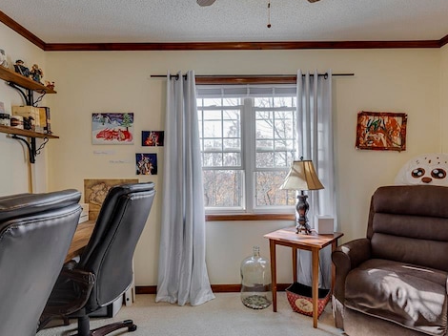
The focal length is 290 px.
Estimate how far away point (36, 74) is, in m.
2.541
